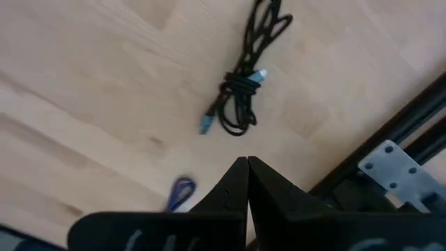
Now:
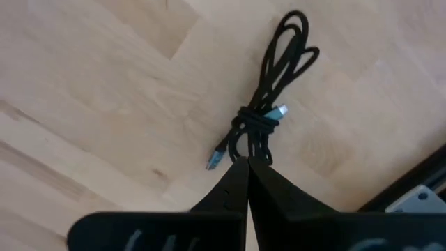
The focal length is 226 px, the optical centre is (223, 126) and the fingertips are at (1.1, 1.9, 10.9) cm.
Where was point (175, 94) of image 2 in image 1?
[167, 64]
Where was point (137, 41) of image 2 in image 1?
[130, 15]
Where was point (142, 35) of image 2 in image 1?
[134, 9]
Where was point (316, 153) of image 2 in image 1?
[296, 115]
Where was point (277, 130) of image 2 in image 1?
[259, 92]
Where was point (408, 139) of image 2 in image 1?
[377, 100]
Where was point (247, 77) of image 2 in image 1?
[231, 46]
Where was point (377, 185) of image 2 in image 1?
[351, 145]
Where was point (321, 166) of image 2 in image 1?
[302, 128]
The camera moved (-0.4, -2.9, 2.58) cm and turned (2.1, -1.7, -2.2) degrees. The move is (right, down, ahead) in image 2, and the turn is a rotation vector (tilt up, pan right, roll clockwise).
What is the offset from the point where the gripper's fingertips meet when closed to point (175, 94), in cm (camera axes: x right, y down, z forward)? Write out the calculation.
Same point in image 1: (167, 64)
Lens distortion: small
With the camera's turn undone = (167, 64) rotated by (-2.1, 1.7, 2.2) degrees = (177, 71)
Parallax in y = 71 − 94 = -23 px
Pixels from centre = 71 − 126 = -55 px
Depth = (focal length × move down − pixels from centre × move ahead) ÷ parallax = (226 × (-2.9) − (-55) × 2.58) ÷ (-23) = (-655.4 − (-141.9)) ÷ (-23) = -513.5 ÷ (-23) = 22.3 cm
Right of the camera = (x − centre x) × depth ÷ focal length = (175 − 223) × 22.3 ÷ 226 = -4.7 cm
Down from the camera = (y − centre y) × depth ÷ focal length = (94 − 126) × 22.3 ÷ 226 = -3.2 cm
From the fingertips = (right, down, depth) − fingertips = (-4.7, -3.2, 22.3) − (1.1, 1.9, 10.9) = (-5.8, -5.1, 11.4) cm
Between the fingers? no
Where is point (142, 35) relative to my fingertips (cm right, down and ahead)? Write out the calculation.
Same point in image 1: (134, 9)
Lens distortion: small
With the camera's turn undone = (134, 9) rotated by (-2.1, 1.7, 2.2) degrees = (147, 17)
Parallax in y = 17 − 35 = -18 px
Pixels from centre = 17 − 126 = -109 px
Depth = (focal length × move down − pixels from centre × move ahead) ÷ parallax = (226 × (-2.9) − (-109) × 2.58) ÷ (-18) = (-655.4 − (-281.22)) ÷ (-18) = -374.18 ÷ (-18) = 20.8 cm
Right of the camera = (x − centre x) × depth ÷ focal length = (142 − 223) × 20.8 ÷ 226 = -7.5 cm
Down from the camera = (y − centre y) × depth ÷ focal length = (35 − 126) × 20.8 ÷ 226 = -8.4 cm
From the fingertips = (right, down, depth) − fingertips = (-7.5, -8.4, 20.8) − (1.1, 1.9, 10.9) = (-8.6, -10.3, 9.9) cm
Between the fingers? no
